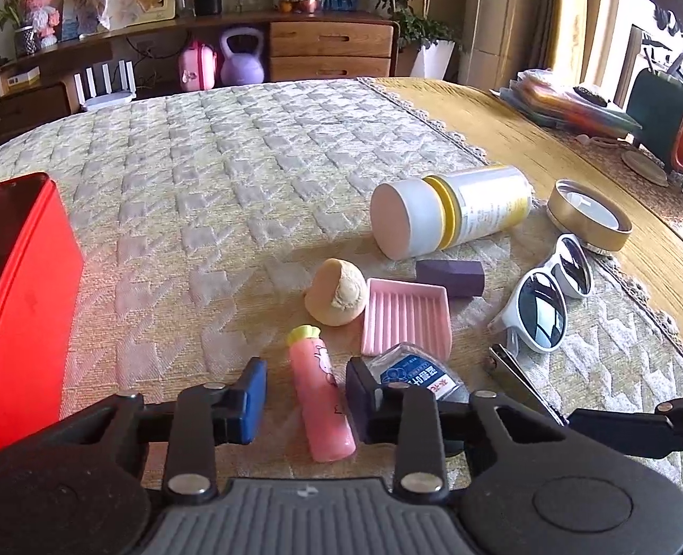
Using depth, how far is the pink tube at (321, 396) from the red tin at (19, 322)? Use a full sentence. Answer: The red tin at (19, 322) lies at a distance from the pink tube at (321, 396) of about 12.5 cm.
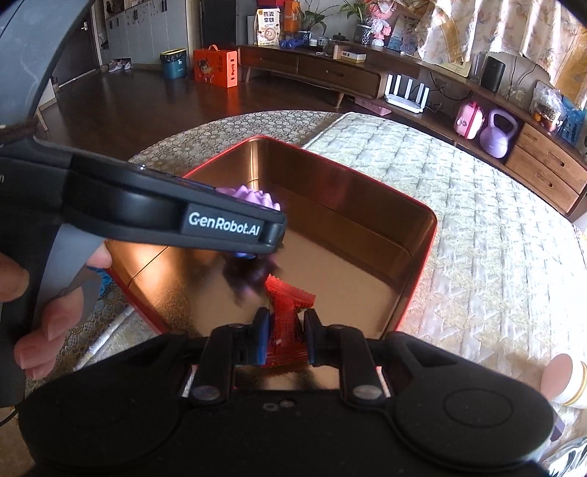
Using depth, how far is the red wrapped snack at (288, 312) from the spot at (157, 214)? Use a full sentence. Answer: The spot at (157, 214) lies at a distance from the red wrapped snack at (288, 312) of about 8.6 cm.
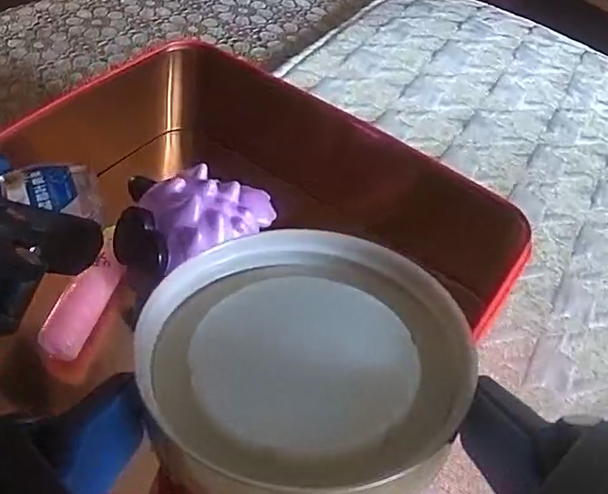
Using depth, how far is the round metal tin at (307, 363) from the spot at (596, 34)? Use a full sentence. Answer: The spot at (596, 34) lies at a distance from the round metal tin at (307, 363) of about 172.7 cm.
